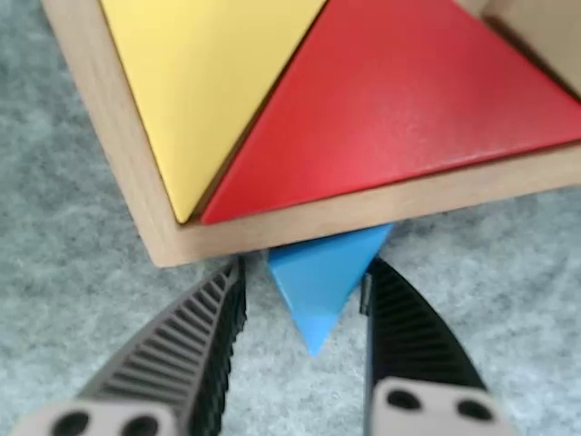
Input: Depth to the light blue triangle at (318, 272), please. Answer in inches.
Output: About 4.5 in.
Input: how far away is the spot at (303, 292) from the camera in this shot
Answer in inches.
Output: Close to 4.6 in.
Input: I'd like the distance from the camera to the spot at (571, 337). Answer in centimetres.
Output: I'd estimate 13.7 cm.
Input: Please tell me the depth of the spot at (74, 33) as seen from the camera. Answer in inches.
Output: Approximately 3.3 in.
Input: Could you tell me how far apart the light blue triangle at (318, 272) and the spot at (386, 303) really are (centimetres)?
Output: Best guess: 2.0 cm.
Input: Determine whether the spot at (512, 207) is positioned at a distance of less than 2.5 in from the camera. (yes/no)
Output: no
